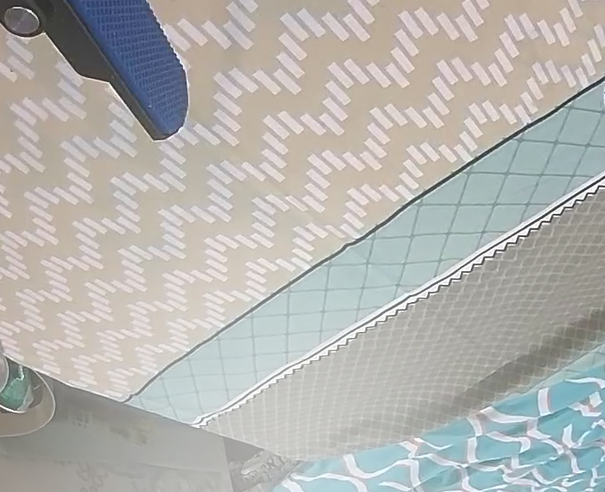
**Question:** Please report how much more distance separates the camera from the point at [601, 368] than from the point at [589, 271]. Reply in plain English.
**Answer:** Just about 12.3 centimetres.

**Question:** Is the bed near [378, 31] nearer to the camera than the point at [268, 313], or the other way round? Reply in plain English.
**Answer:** Going with the bed near [378, 31].

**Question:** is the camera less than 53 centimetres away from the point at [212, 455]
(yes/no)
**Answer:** No.

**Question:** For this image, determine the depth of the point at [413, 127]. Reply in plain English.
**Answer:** It's about 27.4 centimetres away.

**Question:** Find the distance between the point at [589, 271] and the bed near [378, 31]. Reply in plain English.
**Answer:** Roughly 29.9 centimetres in a straight line.

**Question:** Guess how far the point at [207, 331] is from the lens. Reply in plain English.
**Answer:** 38.4 centimetres from the camera.

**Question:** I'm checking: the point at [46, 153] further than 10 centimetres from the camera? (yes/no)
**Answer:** Yes.

